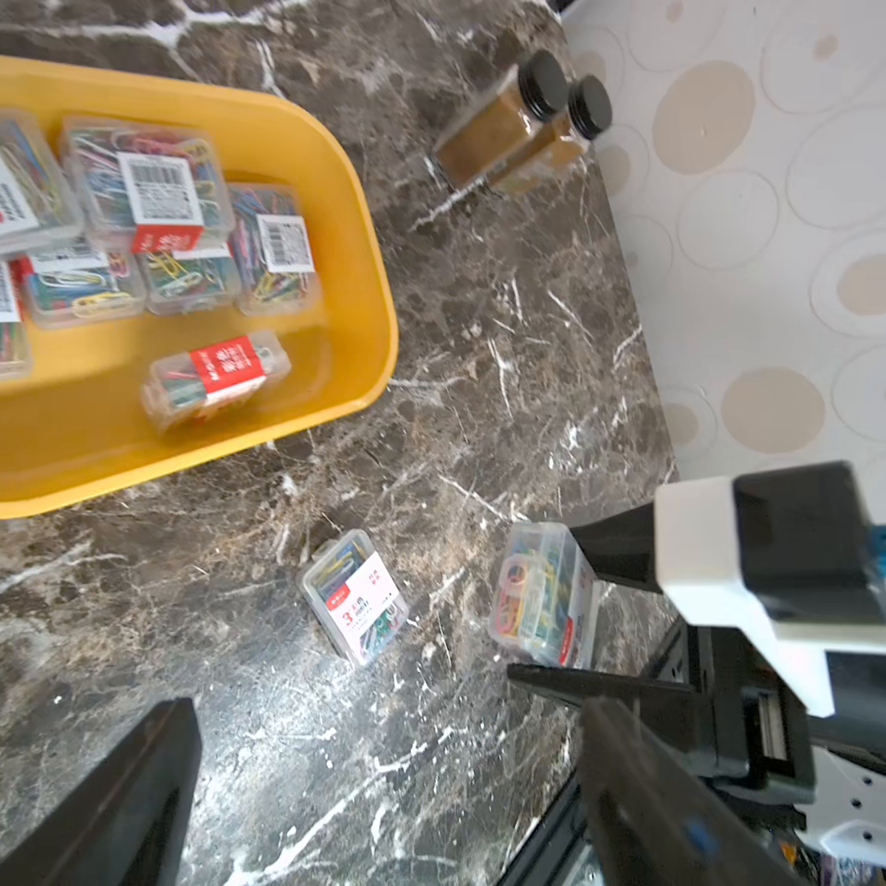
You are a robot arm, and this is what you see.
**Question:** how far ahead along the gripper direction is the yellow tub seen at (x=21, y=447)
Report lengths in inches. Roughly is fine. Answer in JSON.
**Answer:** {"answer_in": 6}

